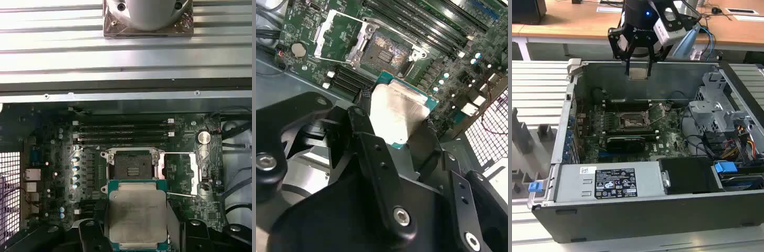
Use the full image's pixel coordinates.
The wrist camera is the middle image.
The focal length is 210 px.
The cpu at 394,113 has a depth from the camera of 0.145 m.
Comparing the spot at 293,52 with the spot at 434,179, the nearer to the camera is the spot at 434,179.
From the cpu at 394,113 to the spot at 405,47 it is 0.178 m.
